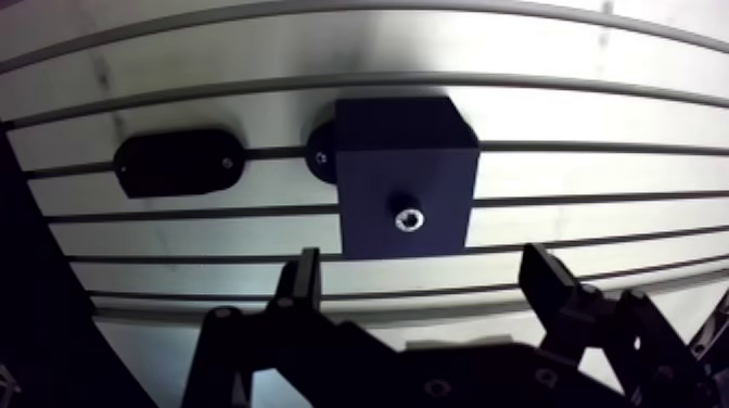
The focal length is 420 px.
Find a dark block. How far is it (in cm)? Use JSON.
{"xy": [404, 174], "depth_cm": 21.4}
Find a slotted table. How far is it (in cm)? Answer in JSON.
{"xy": [608, 118], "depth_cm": 26.5}
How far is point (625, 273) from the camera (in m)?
0.372
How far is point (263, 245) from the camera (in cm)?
33.6
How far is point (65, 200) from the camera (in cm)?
30.5
